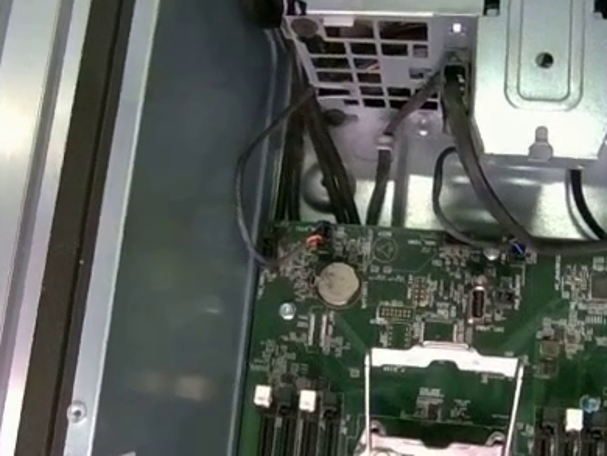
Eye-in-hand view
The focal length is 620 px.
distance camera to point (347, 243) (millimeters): 291
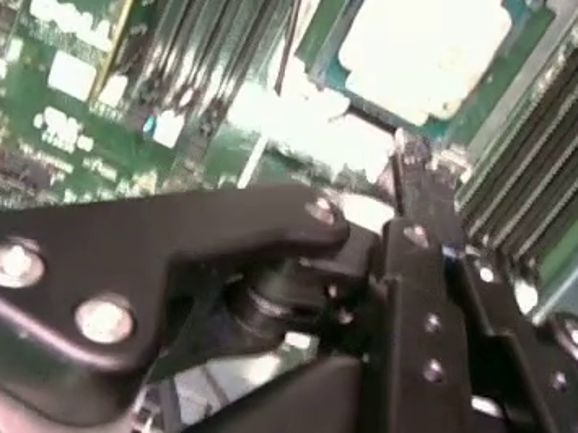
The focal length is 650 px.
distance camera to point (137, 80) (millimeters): 209
